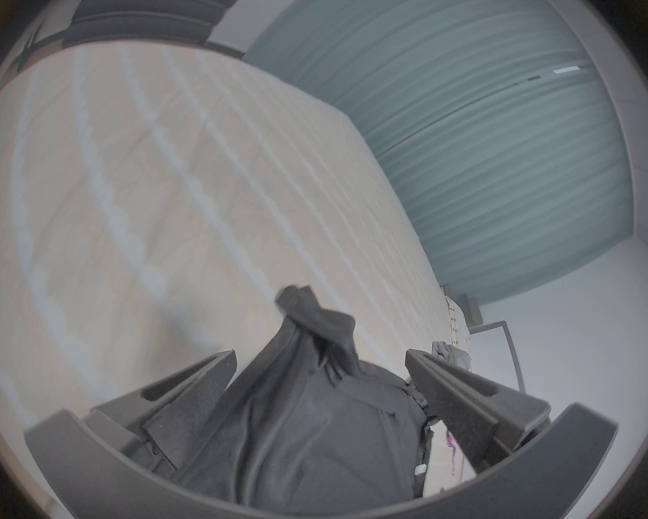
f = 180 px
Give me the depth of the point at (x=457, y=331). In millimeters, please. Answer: Roughly 1025 mm from the viewpoint.
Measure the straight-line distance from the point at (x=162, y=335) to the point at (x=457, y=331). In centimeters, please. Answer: I get 144.4 cm.
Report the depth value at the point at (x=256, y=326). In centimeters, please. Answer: Depth: 15.4 cm.
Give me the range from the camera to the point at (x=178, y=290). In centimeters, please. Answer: 11.5 cm.
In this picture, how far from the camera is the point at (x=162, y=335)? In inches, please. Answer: Roughly 3.8 in from the viewpoint.
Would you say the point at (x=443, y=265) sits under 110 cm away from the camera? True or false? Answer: false
